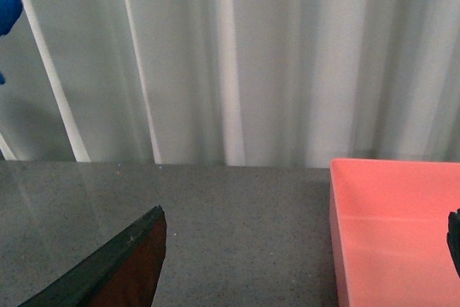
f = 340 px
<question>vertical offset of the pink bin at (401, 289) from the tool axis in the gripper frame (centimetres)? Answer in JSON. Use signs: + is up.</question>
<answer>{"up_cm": -30.6}</answer>
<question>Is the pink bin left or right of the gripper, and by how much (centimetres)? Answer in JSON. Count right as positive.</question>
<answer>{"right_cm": 15.3}</answer>
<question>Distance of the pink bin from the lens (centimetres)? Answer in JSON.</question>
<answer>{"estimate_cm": 42.7}</answer>
